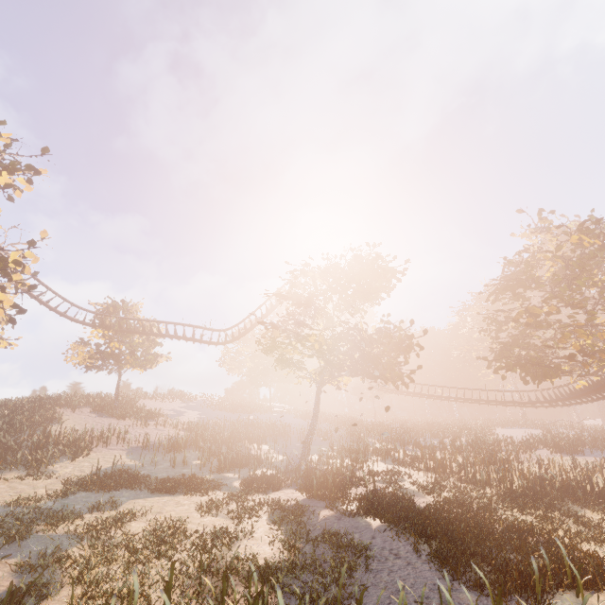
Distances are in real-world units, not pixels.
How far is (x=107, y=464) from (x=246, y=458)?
328 inches

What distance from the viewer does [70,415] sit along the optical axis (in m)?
29.1

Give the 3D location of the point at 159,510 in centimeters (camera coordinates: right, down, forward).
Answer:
(-602, 876, 1272)

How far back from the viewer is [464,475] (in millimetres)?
18750

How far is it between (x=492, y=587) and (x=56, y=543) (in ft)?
42.9

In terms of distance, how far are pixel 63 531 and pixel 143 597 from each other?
5.92 meters

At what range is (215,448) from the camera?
22.1 meters

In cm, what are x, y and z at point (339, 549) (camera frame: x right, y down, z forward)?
(121, 803, 983)

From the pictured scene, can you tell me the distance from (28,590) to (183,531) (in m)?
4.25

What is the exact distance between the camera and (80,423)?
27.0m

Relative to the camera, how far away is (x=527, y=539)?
10758 millimetres

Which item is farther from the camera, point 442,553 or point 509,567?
point 442,553

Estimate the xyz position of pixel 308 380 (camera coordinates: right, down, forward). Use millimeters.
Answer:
(485, 6151, 23859)

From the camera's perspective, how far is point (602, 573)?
27.0 ft

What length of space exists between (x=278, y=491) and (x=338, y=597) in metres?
8.37

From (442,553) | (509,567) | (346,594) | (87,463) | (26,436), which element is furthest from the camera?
(26,436)

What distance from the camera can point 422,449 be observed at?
24.6 meters

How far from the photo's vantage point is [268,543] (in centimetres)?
1005

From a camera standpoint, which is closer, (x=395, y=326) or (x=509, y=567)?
(x=509, y=567)

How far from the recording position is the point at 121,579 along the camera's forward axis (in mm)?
7852

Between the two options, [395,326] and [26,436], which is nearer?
[395,326]

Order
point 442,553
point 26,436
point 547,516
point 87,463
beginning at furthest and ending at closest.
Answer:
point 26,436 → point 87,463 → point 547,516 → point 442,553

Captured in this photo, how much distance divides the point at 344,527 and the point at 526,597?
231 inches
